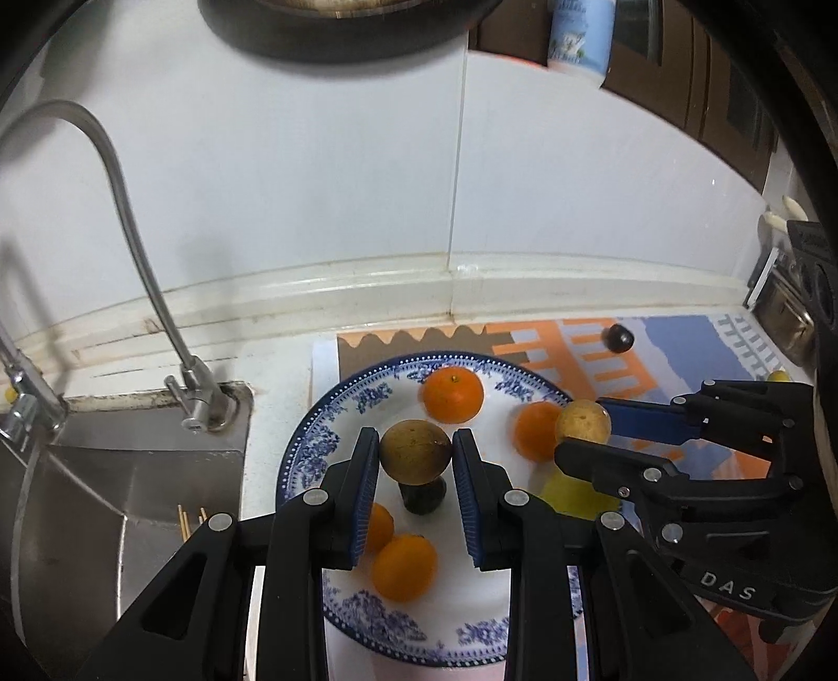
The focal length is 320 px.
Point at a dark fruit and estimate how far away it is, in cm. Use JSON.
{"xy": [423, 500], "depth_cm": 16.2}
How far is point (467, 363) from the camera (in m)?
0.248
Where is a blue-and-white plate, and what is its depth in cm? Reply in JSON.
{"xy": [458, 625], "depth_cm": 12.0}
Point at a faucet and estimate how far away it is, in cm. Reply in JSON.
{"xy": [208, 407], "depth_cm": 20.1}
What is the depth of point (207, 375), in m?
0.208
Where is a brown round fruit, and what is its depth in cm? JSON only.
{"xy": [414, 450], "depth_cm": 10.3}
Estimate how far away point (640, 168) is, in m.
0.233
